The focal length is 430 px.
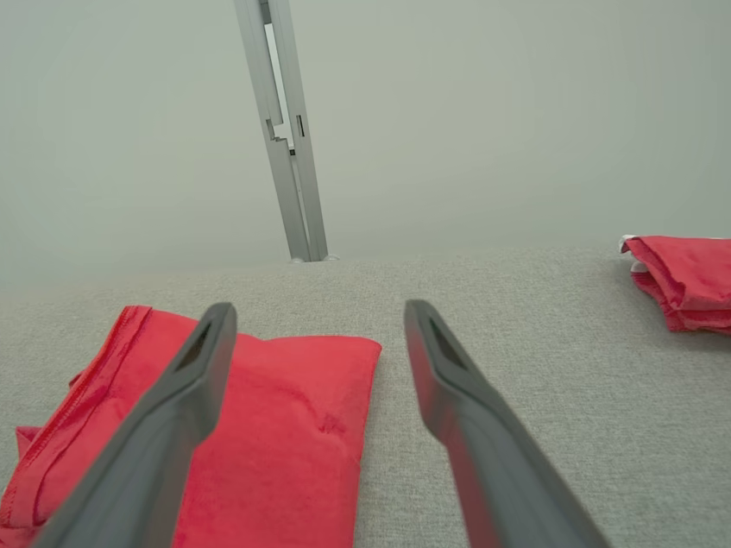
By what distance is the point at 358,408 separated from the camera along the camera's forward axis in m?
0.255

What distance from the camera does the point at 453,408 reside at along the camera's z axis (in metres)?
0.081

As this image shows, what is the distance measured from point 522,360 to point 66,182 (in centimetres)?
88.9

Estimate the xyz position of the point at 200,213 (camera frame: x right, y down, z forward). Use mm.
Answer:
(-322, -119, 803)

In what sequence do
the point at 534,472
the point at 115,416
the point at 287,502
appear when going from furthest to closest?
the point at 115,416 > the point at 287,502 > the point at 534,472

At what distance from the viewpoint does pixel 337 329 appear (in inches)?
14.23

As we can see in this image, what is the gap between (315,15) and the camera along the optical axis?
63.9 cm

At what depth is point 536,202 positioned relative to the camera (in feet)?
2.478

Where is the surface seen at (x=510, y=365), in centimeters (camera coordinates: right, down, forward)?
(9.9, 6.4, 31.0)

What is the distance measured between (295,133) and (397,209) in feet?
0.727

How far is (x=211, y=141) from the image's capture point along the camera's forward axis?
28.98 inches

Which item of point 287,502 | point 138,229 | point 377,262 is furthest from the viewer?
point 138,229

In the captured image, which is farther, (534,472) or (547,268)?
(547,268)

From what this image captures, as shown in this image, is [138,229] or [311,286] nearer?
[311,286]

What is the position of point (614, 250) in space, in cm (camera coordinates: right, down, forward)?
(24.7, -2.3, 46.3)

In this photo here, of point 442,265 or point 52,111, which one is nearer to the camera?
point 442,265

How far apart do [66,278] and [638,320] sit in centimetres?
105.3

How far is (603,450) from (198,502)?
8.67 inches

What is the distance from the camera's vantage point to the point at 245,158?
747mm

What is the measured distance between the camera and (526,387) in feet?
0.958

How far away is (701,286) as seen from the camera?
30.0cm

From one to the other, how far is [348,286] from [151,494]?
0.376 metres

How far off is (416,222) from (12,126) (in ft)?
2.634
